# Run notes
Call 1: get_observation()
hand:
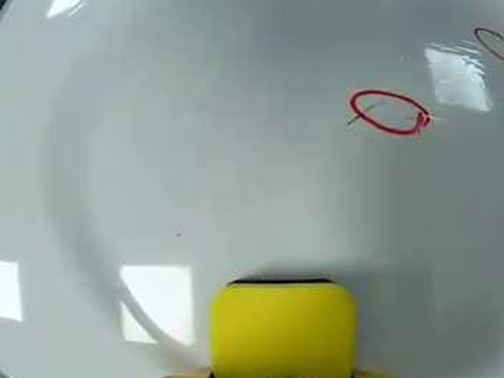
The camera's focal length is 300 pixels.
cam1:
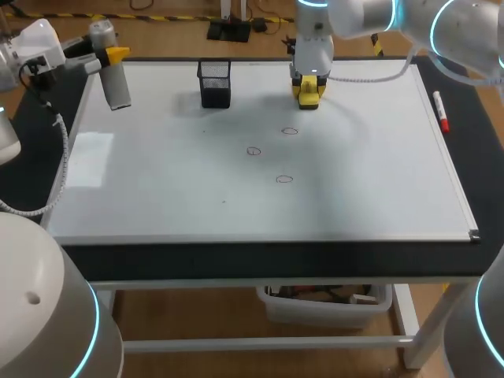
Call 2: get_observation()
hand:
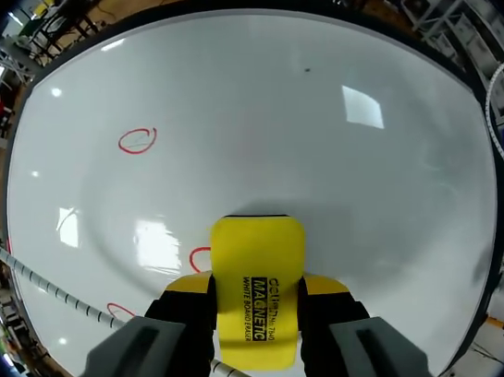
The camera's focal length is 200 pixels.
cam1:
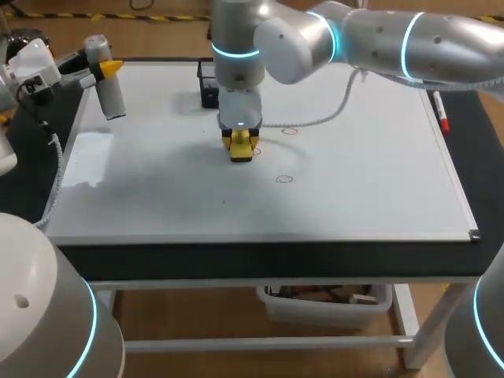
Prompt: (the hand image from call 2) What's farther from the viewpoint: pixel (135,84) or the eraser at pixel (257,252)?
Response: The farther one is pixel (135,84).

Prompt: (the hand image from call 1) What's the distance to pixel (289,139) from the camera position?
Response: Somewhere near 13.1 cm.

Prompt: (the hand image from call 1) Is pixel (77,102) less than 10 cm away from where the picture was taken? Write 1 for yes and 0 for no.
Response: 0

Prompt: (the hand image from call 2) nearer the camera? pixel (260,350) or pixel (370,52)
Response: The closer one is pixel (260,350).

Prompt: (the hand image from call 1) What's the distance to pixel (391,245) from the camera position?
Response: That's 11.6 cm.

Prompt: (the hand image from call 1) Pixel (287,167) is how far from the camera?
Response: 12.8 cm.

